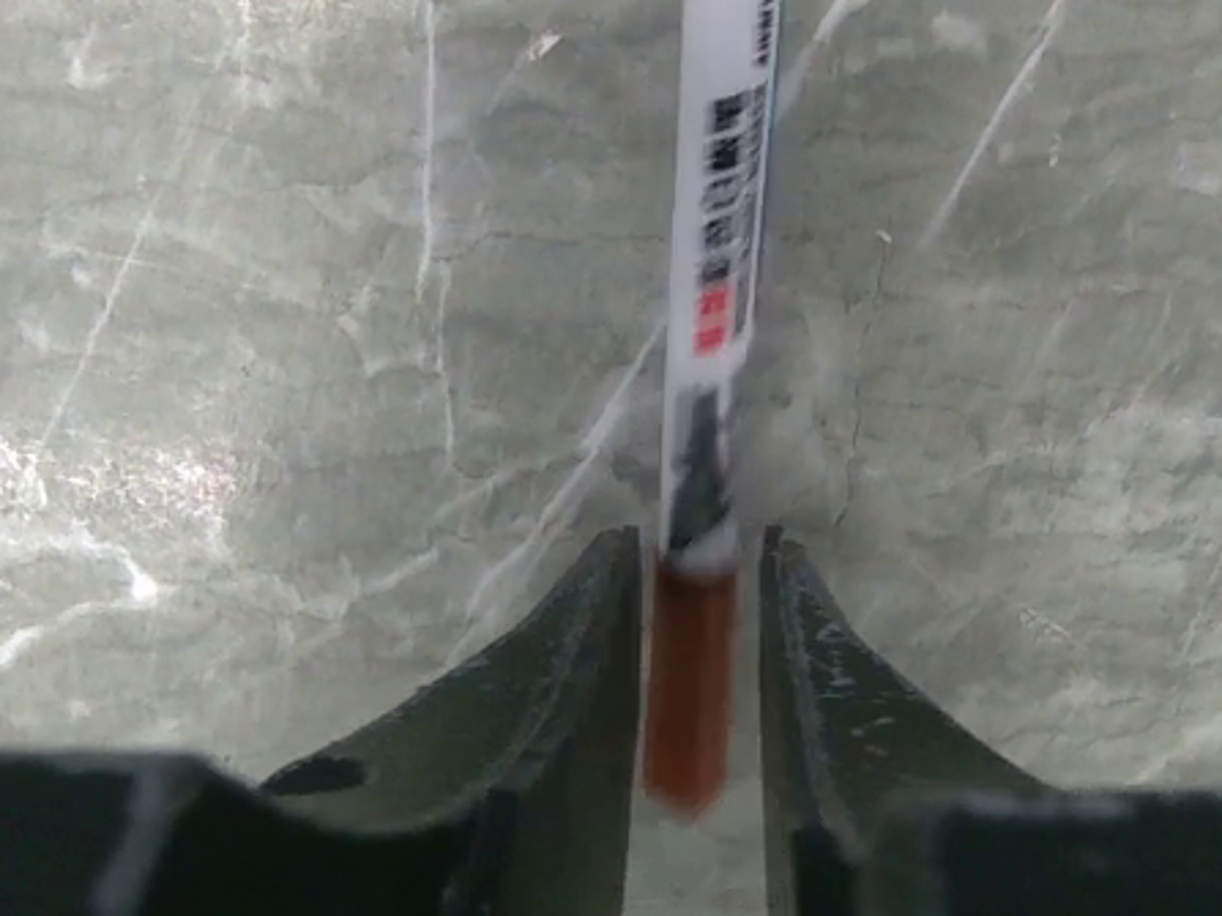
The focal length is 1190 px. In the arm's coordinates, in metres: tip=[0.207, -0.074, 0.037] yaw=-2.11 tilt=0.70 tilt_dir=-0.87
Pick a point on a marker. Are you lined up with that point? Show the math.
Marker: pixel (687, 769)
Where the gripper would land if lowered vertically: (664, 496)
Offset right in the image: about 0.003 m
Offset up in the image: about -0.045 m
Image right, in the arm's axes = (cos(yaw), sin(yaw)) = (cos(-2.11), sin(-2.11)) = (-0.513, -0.858)
Image up, in the arm's axes = (-sin(yaw), cos(yaw)) = (0.858, -0.513)
Move = offset right * image right + offset up * image up = 0.003 * (-0.513, -0.858) + (-0.045) * (0.858, -0.513) = (-0.040, 0.021) m
Target = tip + move = (0.207, -0.074) + (-0.040, 0.021) = (0.167, -0.053) m
Length of the move = sqrt((-0.040)^2 + 0.021^2) = 0.045 m
Lined up (within 0.02 m)? 0.045 >= 0.02, so no
